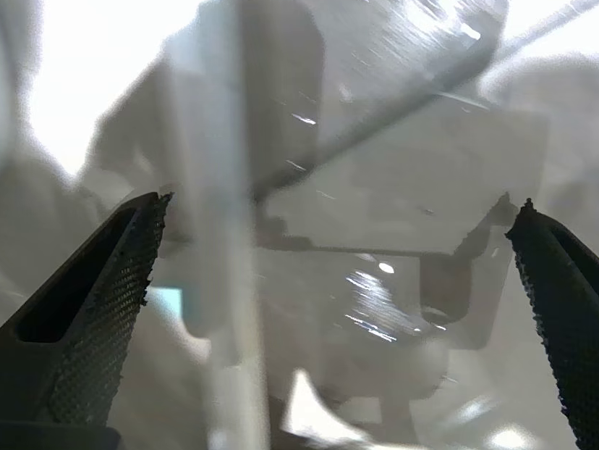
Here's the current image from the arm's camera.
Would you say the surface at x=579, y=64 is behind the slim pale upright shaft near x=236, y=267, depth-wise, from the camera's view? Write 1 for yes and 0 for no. 0
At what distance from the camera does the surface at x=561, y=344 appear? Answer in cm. 9.6 cm
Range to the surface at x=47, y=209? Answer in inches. 5.3 in
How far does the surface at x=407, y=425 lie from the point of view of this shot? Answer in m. 0.149 m
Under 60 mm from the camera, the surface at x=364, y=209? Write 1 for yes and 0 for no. 0
